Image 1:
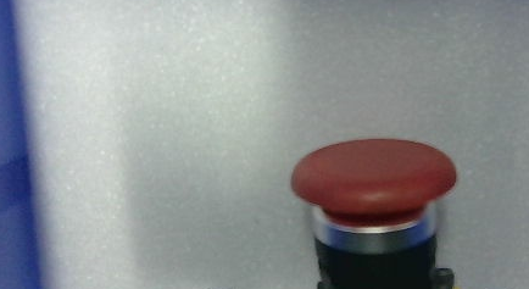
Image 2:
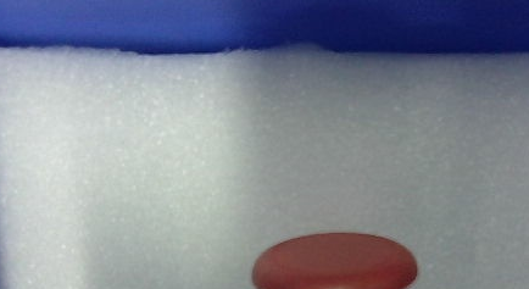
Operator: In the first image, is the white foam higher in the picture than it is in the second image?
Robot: yes
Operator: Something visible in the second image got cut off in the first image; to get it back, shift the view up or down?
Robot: up
